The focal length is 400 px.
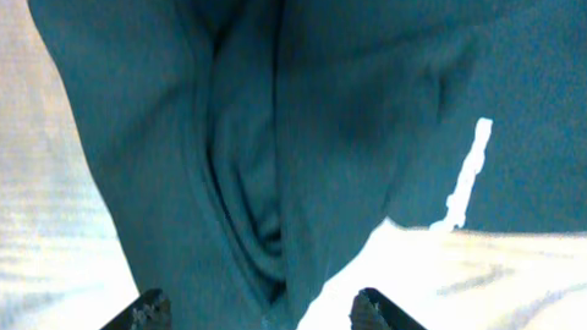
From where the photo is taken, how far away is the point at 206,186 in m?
0.179

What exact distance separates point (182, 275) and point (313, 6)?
14.1 centimetres

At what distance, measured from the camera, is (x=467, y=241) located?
22.3cm

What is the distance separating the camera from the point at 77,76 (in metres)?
0.180

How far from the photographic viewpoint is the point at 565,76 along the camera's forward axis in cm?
19.8

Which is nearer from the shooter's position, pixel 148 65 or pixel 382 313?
pixel 382 313

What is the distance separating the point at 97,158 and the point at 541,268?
24.6 cm

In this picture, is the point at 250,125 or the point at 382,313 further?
the point at 250,125

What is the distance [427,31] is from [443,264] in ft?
0.405

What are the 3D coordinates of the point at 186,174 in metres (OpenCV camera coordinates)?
(-0.050, 0.004, 0.180)

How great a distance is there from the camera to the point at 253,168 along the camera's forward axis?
0.182 m

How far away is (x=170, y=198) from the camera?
0.605 ft

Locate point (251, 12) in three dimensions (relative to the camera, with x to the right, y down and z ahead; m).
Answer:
(-0.020, -0.070, 0.182)

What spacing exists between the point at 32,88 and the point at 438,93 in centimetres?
19.0

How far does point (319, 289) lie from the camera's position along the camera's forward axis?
0.192 metres

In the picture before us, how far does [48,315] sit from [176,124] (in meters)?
0.129

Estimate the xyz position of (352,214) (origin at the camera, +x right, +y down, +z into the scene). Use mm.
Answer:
(26, 22, 181)

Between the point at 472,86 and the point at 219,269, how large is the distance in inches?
5.71

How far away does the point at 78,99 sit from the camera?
0.182 m

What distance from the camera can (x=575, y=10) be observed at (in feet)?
0.654
